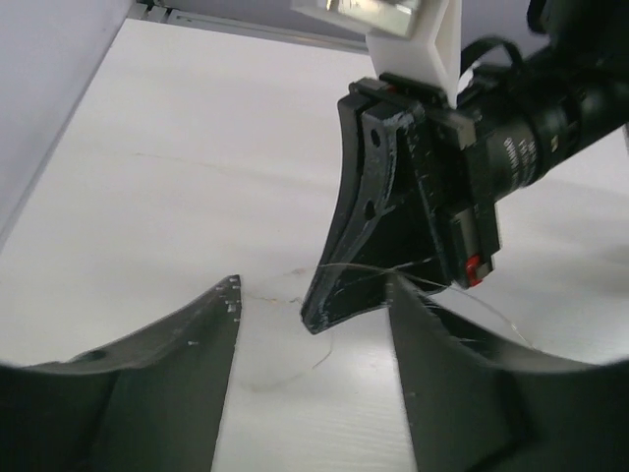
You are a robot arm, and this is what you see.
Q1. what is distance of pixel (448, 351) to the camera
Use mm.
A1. 83 mm

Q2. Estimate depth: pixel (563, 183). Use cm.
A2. 46.7 cm

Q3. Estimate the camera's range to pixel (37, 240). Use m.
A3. 0.394 m

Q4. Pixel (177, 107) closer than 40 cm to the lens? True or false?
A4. false

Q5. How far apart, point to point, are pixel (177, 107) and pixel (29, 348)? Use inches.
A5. 12.1 in

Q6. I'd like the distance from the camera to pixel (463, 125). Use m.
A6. 0.140 m

